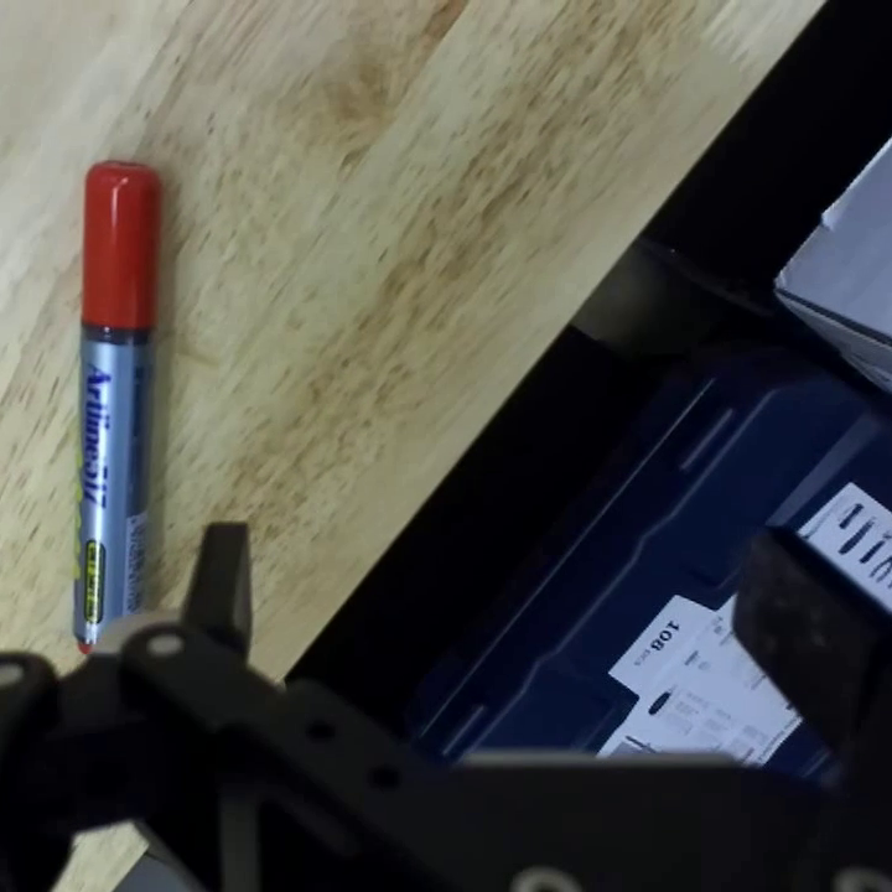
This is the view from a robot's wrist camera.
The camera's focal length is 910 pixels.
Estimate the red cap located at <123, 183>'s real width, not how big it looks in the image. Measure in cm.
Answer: 1.6
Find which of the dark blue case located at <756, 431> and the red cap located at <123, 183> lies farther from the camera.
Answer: dark blue case
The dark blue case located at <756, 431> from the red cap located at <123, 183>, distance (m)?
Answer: 0.434
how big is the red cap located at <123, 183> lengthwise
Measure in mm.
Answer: 37
